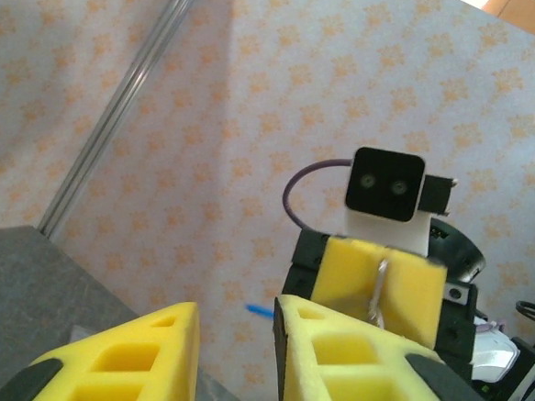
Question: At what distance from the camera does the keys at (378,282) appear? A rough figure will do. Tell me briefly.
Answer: Depth: 13 cm.

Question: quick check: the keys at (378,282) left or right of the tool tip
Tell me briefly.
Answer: Right, judging by the image.

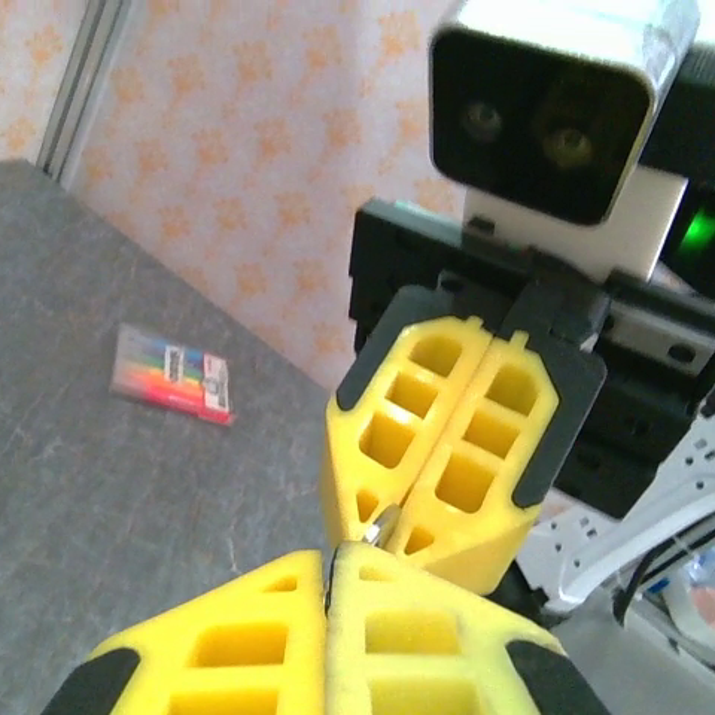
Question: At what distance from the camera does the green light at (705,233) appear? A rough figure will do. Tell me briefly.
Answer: Depth: 22 cm.

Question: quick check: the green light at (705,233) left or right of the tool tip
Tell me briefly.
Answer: Right, judging by the image.

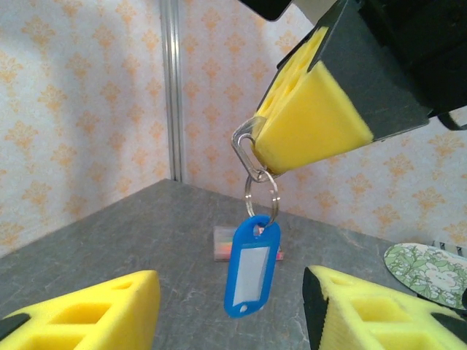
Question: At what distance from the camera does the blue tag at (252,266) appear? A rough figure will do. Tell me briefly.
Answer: Depth: 11 cm.

